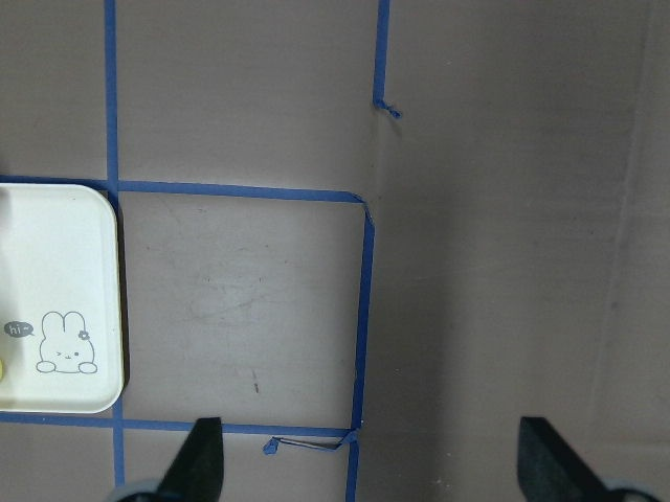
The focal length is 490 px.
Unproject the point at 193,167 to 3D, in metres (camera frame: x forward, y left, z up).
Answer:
(0.446, 0.133, 0.078)

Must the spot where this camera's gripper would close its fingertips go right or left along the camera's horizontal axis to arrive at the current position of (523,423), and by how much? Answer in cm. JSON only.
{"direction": "right", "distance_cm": 4.2}

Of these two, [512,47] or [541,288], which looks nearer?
[512,47]

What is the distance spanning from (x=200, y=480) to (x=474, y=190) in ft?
1.266

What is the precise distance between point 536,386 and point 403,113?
29.9 centimetres

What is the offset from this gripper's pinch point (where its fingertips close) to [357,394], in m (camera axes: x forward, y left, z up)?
(0.326, -0.007, -0.085)

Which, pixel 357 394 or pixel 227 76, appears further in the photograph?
pixel 357 394

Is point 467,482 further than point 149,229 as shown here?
Yes

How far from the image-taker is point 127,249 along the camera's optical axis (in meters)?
0.458

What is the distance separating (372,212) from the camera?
455mm

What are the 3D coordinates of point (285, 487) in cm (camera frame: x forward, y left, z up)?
(50.3, 5.4, -24.4)

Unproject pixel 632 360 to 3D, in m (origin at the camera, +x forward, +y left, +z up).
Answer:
(0.483, -0.294, -0.107)

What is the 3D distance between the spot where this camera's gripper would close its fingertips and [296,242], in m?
0.310

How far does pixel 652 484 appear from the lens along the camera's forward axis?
1.665 feet

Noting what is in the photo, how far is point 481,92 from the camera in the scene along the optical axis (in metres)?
0.437

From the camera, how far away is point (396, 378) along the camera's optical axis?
0.483 m

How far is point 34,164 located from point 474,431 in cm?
49.6

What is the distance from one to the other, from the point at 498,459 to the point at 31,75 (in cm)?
57.9

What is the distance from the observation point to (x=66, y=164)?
44.4cm

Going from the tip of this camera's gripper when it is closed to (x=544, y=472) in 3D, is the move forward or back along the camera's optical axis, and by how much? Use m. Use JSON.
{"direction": "back", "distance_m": 0.033}

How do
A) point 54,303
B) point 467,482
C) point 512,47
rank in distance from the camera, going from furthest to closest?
point 467,482 → point 54,303 → point 512,47

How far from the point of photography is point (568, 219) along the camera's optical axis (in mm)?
458

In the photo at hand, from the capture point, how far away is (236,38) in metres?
0.427

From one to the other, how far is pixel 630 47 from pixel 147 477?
62.2cm

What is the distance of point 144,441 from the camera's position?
49.2 cm

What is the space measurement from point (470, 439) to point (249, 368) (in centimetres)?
23.6

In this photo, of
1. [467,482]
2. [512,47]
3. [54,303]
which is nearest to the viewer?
[512,47]
